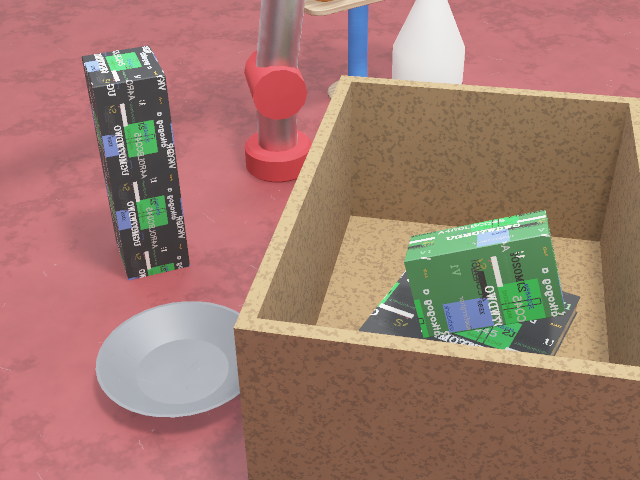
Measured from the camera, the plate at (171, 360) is 0.82 m away.
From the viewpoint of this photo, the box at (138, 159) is 0.85 m away.
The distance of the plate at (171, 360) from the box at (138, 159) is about 0.19 m.
